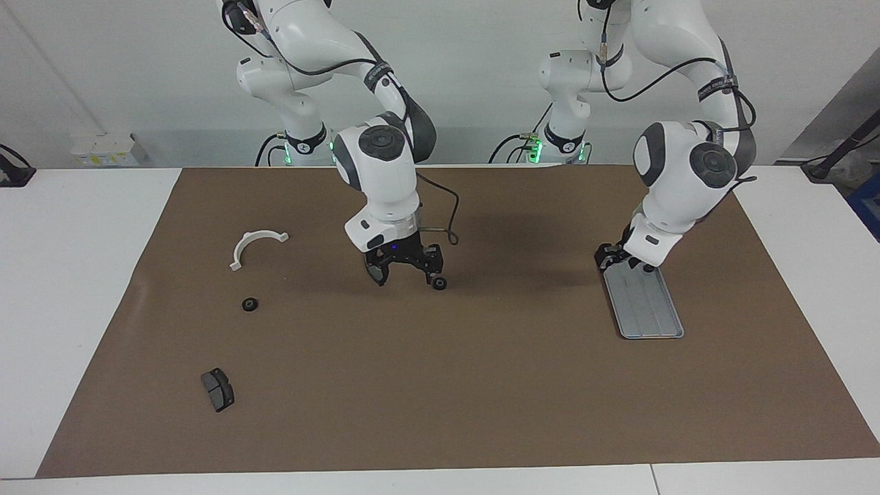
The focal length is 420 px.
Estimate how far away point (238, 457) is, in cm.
78.4
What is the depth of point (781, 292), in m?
1.020
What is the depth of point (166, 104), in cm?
173.9
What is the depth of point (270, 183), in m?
1.195
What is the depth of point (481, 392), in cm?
86.1
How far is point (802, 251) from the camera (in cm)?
109.9
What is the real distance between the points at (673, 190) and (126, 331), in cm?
110.9
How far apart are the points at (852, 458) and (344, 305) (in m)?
1.060
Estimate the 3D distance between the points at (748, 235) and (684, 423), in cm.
57.6
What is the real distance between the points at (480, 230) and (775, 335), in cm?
71.3
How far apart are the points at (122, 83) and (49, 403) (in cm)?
135.0
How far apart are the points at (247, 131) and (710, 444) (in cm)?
195.3
